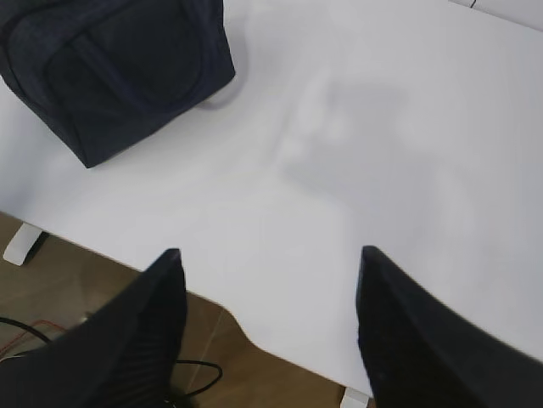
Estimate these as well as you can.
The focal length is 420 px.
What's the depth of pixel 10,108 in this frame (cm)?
53.3 cm.
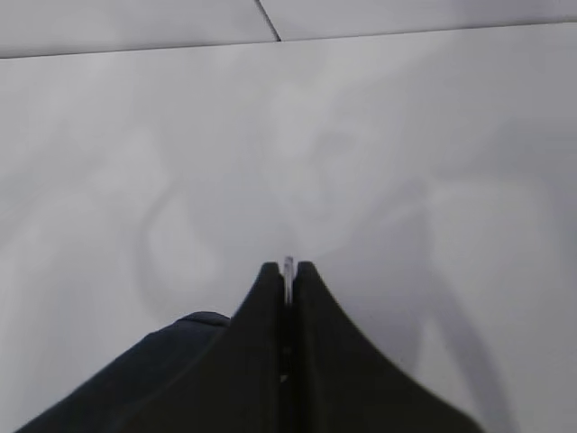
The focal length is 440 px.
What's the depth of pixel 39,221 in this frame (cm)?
38.0 cm.
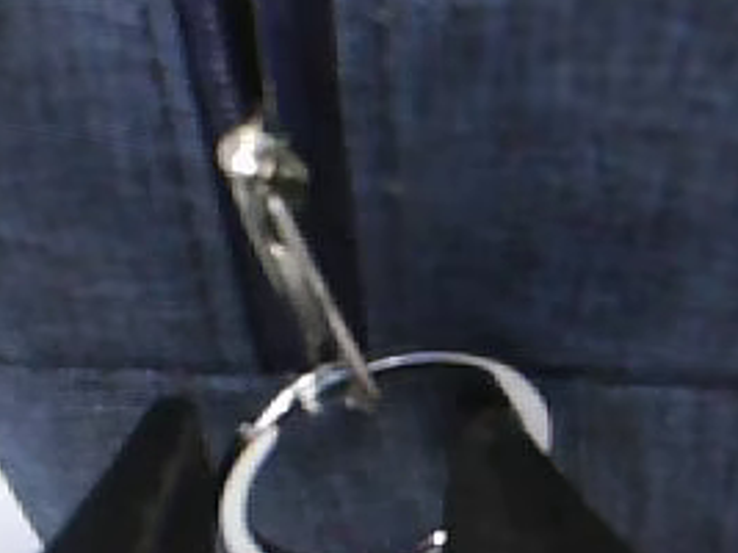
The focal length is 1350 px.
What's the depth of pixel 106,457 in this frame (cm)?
13.6 cm.
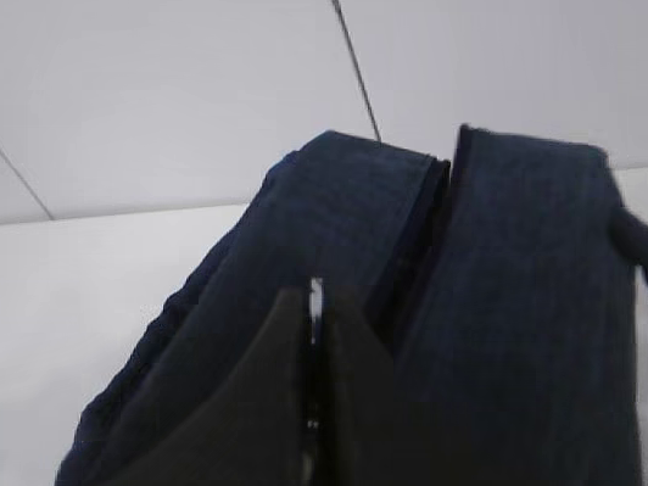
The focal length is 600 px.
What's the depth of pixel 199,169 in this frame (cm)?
55.5 cm.
